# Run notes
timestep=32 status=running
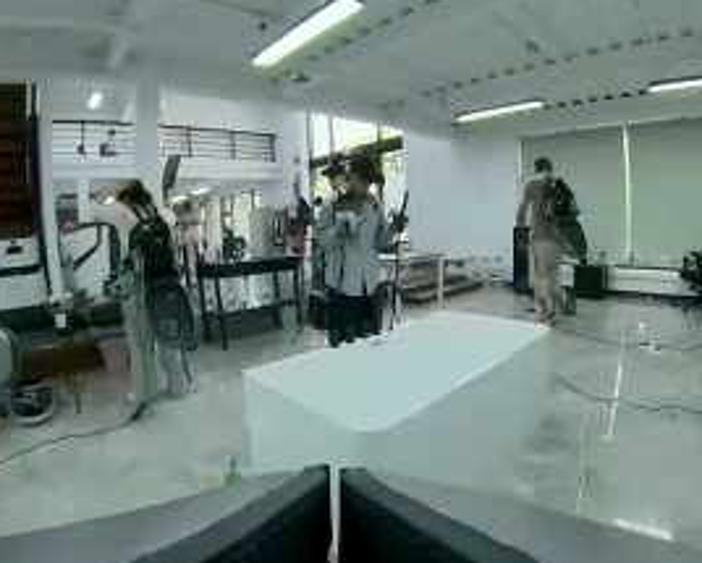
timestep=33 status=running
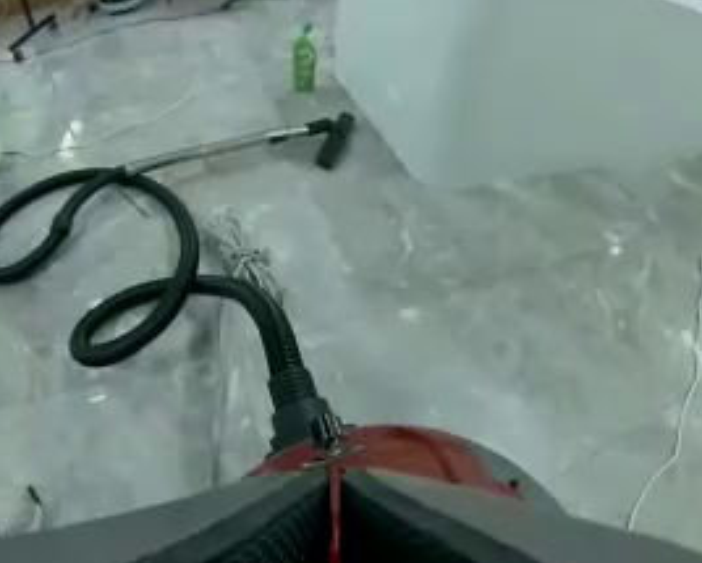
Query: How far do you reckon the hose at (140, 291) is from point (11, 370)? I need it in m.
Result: 0.32 m
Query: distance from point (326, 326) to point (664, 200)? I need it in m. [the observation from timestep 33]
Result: 1.22 m
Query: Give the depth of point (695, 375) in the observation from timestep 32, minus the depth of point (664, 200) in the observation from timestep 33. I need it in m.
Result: 1.38 m
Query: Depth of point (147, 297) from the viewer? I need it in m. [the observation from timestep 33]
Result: 0.74 m
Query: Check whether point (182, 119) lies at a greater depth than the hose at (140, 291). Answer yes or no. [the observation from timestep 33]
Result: yes
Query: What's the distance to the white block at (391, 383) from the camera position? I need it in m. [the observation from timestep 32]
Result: 1.49 m
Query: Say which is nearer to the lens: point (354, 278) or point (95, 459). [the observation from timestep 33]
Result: point (95, 459)
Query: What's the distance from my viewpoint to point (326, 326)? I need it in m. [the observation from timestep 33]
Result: 0.77 m
